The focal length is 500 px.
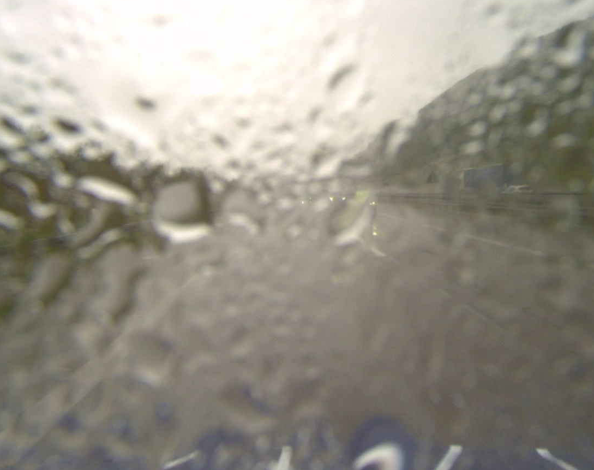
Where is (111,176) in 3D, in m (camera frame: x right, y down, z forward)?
(-13.29, -4.24, 34.81)

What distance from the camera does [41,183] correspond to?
947 inches

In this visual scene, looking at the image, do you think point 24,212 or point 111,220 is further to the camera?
point 111,220

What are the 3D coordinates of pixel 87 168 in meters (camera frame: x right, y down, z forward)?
(-12.55, -3.98, 29.06)

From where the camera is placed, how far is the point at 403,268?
1085cm

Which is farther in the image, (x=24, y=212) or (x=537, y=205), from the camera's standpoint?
(x=537, y=205)

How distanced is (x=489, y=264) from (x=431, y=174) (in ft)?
104

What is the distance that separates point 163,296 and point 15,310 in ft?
7.26

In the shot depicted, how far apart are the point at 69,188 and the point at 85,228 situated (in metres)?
5.65

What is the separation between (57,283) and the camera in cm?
1020

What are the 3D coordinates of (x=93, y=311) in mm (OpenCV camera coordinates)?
(-3049, 1108, 7417)

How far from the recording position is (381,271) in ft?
33.9

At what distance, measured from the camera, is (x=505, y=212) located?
25.8 m

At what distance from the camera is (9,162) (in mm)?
22751

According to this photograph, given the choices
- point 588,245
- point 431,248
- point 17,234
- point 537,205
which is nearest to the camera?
point 431,248

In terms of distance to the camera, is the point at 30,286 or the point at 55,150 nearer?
the point at 30,286

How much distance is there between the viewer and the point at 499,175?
55712mm

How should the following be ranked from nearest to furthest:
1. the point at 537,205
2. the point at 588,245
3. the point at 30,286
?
the point at 30,286 → the point at 588,245 → the point at 537,205

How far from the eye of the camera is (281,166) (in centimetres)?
347

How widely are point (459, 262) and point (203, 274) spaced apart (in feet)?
18.5

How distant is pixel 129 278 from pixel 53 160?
19.1m

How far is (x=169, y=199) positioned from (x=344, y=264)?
3038 cm

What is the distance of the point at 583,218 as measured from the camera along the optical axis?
18406mm
